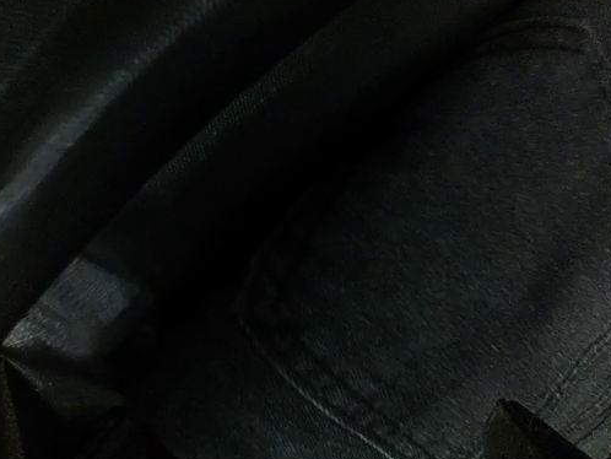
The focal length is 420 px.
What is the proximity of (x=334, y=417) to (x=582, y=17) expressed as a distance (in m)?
0.117

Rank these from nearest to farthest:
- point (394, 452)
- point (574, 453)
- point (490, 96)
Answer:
point (574, 453)
point (490, 96)
point (394, 452)

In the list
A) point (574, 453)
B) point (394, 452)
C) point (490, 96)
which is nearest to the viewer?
point (574, 453)

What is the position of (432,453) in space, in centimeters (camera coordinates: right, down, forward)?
(3.8, 6.8, 11.2)

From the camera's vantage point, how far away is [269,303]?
87 millimetres

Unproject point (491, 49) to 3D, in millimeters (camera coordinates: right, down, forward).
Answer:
(42, -41, 84)

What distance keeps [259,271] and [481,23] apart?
0.076m

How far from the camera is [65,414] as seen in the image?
0.426ft

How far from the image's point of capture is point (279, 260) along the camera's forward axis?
8.8cm

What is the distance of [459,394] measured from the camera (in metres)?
0.104

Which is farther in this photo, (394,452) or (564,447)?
(394,452)

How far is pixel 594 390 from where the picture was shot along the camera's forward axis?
0.133 m

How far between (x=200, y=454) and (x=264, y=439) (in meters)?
0.016

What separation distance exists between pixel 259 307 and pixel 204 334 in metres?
0.015

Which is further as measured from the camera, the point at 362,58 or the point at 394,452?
the point at 394,452

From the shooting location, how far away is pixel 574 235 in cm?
9.9

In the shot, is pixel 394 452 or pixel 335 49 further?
pixel 394 452

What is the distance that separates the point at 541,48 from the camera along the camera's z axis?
3.24 inches

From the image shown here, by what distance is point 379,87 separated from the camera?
85mm

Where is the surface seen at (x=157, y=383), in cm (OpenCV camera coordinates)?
(-3.5, 3.7, 9.2)

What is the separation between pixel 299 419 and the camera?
0.302ft

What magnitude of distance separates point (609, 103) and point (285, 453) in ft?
0.402
